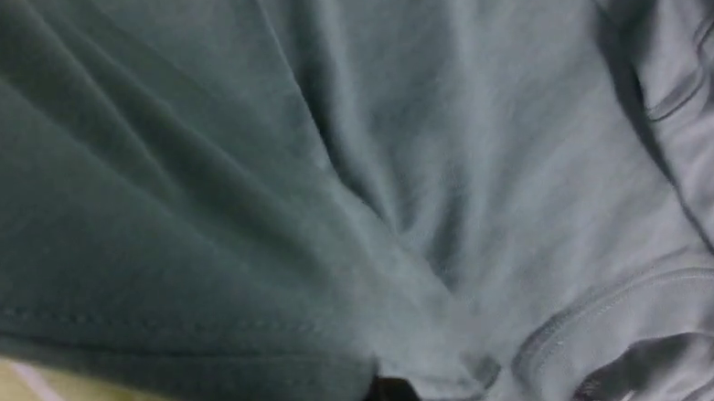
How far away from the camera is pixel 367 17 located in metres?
0.205

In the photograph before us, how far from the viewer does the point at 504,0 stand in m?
0.223

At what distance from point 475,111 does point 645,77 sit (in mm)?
55

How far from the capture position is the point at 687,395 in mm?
295

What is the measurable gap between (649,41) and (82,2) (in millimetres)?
153

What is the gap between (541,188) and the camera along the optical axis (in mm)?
242

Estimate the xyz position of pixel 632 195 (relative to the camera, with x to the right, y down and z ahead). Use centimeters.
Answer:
(8.4, -0.2, 25.8)

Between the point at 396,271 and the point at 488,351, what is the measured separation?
47 mm

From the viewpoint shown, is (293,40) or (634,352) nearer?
(293,40)

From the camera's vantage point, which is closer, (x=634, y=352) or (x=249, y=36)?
(x=249, y=36)

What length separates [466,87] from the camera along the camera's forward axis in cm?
21.8

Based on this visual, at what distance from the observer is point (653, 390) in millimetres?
281

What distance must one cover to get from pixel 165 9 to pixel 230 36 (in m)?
0.016

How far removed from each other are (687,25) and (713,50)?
14mm

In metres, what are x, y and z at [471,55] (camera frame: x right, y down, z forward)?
(0.030, -0.038, 0.218)

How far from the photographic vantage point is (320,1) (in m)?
0.196

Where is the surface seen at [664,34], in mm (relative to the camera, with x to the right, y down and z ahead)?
(85, -46, 237)

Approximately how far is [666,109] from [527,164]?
0.153 ft

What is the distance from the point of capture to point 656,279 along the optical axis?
27.2cm

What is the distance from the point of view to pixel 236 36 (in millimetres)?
188

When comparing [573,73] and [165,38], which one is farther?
[573,73]
